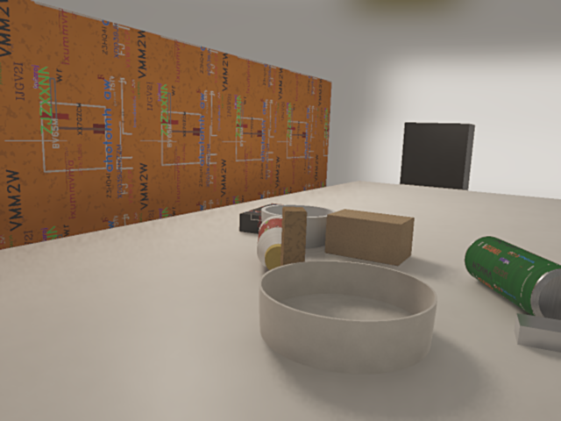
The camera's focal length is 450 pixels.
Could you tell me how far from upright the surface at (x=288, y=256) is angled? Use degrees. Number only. 0
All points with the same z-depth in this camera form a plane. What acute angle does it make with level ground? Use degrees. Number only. 80
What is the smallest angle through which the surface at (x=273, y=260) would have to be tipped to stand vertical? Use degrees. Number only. 0
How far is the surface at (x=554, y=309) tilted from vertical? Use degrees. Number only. 0
